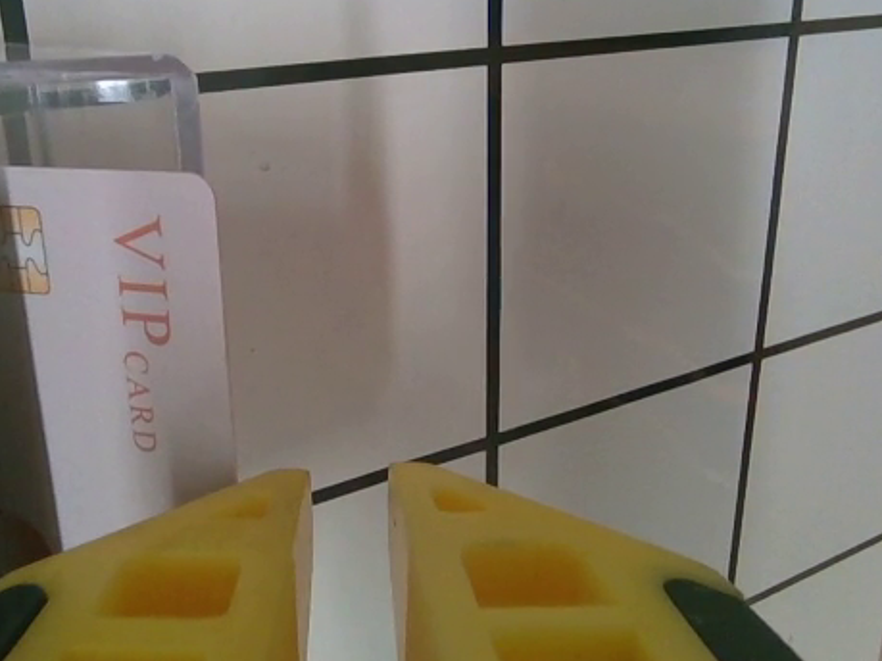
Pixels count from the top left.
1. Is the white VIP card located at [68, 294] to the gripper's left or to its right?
Left for the white VIP card located at [68, 294].
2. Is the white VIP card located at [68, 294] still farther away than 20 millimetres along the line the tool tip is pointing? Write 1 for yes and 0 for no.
0
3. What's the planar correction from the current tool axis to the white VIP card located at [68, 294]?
You'd move 34 millimetres left and 24 millimetres up.
